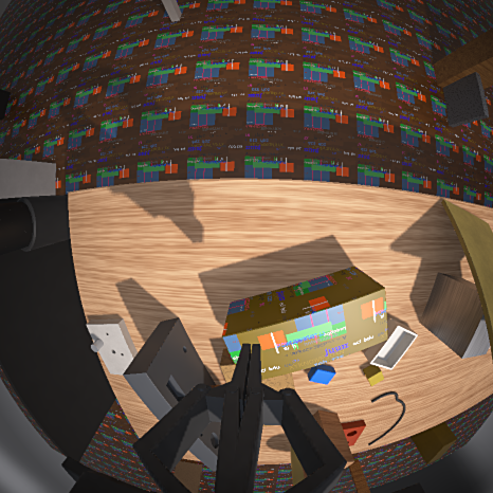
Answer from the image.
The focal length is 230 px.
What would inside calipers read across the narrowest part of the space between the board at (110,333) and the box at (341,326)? 166 millimeters
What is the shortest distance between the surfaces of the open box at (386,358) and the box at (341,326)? 57 millimeters
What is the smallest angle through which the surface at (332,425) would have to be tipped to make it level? 90 deg
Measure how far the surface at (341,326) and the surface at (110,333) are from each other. 308 millimeters
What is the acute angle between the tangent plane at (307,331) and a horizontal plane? 0 deg
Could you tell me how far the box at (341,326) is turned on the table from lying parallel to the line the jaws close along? 17 deg
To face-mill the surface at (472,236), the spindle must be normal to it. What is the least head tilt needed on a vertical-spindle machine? 47 deg
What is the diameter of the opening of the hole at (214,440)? 24 millimeters
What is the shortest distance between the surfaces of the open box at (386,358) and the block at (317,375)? 51 millimeters
